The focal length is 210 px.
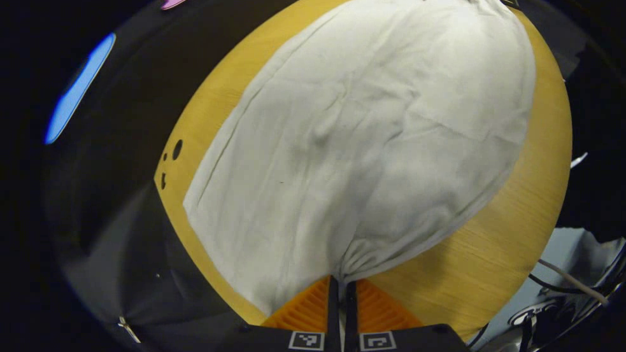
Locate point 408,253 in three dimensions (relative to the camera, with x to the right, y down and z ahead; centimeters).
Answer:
(6.6, 6.2, 12.3)

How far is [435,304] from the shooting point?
0.106 metres

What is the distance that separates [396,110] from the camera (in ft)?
0.483

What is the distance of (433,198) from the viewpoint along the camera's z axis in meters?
0.119

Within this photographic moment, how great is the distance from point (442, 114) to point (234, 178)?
226 mm

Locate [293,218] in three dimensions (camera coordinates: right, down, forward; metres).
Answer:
(-0.018, 0.041, 0.171)

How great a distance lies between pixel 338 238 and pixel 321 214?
0.082 ft

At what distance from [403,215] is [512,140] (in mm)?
114

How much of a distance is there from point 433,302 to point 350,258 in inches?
3.18

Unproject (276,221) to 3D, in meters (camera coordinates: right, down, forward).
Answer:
(-0.035, 0.047, 0.183)

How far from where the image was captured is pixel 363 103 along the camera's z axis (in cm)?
16.3

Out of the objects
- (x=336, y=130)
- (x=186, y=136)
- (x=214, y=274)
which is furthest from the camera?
(x=186, y=136)

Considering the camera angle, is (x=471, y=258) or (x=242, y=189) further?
(x=242, y=189)

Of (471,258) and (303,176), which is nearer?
(471,258)

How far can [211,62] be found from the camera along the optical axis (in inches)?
17.62

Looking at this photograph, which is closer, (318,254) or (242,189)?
(318,254)

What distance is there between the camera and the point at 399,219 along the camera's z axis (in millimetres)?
128

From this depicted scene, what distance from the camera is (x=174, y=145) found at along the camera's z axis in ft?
1.426

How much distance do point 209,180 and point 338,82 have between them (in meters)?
0.218

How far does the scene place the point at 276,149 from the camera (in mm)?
203

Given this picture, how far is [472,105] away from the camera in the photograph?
117 millimetres

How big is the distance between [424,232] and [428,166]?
0.175 feet

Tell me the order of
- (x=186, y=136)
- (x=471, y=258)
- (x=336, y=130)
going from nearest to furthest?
(x=471, y=258)
(x=336, y=130)
(x=186, y=136)
